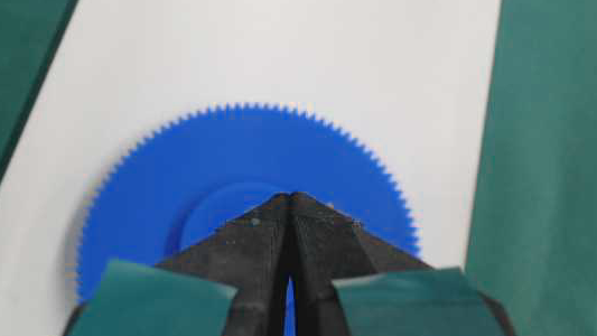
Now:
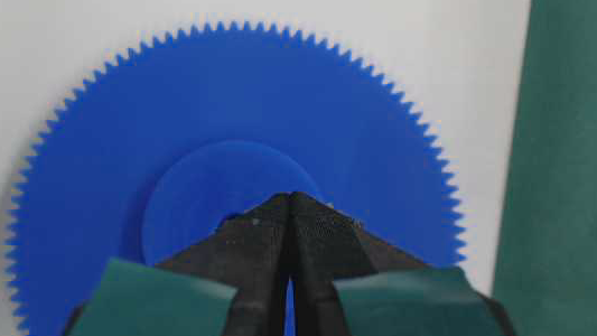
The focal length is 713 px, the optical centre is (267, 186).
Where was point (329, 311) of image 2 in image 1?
on the gripper
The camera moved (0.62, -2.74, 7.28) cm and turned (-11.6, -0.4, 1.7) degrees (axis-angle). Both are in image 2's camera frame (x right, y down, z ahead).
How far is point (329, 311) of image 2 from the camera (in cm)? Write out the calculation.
Same point in image 1: it moves with the camera, so can't triangulate
Estimated depth: about 8.7 cm
